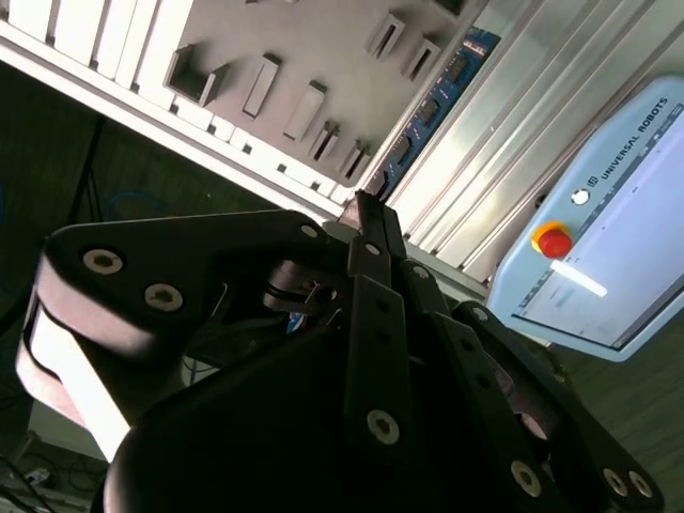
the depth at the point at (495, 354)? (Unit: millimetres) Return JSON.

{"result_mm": 117}

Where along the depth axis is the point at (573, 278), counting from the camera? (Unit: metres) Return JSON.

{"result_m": 0.465}

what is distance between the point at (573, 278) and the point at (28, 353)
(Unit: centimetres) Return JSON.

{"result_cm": 49.7}

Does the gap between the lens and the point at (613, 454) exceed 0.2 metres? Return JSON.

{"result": false}

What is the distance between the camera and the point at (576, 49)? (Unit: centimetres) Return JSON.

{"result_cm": 37.4}

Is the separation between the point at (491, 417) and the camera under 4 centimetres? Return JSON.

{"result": false}

